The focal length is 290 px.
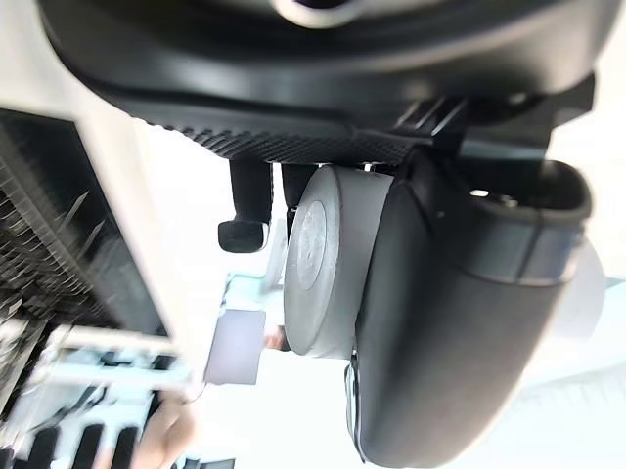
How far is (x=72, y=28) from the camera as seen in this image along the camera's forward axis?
0.039 m

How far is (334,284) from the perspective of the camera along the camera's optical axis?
0.073m

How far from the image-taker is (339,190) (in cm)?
7.8

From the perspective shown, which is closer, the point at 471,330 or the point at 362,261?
the point at 471,330

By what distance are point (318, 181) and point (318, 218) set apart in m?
0.013

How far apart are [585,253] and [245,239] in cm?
12.7

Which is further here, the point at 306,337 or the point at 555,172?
the point at 306,337

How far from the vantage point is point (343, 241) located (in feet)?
0.240

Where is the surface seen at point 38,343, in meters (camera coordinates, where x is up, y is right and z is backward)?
(-0.198, -0.623, -0.601)

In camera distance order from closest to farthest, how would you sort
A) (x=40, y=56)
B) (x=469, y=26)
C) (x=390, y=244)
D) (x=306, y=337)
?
(x=469, y=26)
(x=390, y=244)
(x=306, y=337)
(x=40, y=56)

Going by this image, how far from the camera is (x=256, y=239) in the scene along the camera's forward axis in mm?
139

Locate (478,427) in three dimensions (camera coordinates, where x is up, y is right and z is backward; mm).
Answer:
(-37, 31, -61)

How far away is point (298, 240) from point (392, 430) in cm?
6.4

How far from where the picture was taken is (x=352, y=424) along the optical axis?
0.251ft

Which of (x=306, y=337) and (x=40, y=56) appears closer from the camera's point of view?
(x=306, y=337)

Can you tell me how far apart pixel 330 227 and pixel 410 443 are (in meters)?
0.055

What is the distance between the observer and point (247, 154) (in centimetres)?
10.4

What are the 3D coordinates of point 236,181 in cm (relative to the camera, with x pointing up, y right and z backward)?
(3.1, -4.2, -12.9)

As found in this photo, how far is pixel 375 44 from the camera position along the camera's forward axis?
0.127ft

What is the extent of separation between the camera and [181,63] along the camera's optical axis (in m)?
0.041

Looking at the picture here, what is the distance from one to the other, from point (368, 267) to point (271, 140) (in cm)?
4.4

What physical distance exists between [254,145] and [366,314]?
2.38 inches

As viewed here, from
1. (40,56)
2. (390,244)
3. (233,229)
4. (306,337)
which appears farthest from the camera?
(40,56)
